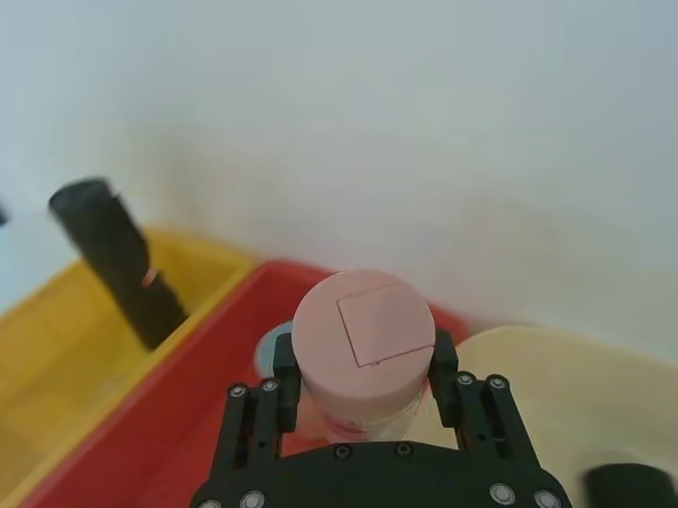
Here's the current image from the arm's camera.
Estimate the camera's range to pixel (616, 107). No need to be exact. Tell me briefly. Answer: It's roughly 8in from the lens.
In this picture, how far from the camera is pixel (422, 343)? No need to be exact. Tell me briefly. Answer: I'd say 6in.
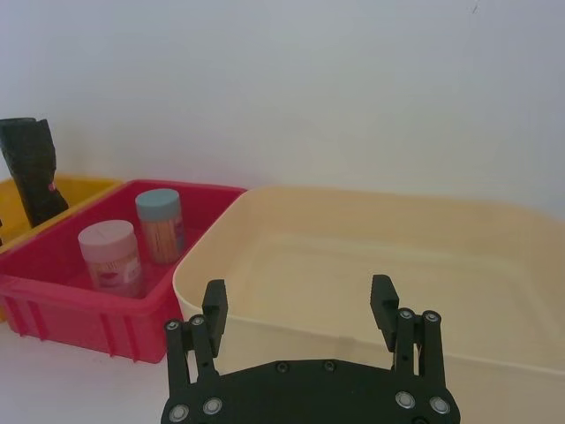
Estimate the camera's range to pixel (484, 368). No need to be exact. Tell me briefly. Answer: It's roughly 7in from the lens.
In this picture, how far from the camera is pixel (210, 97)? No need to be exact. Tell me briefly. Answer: I'd say 17in.
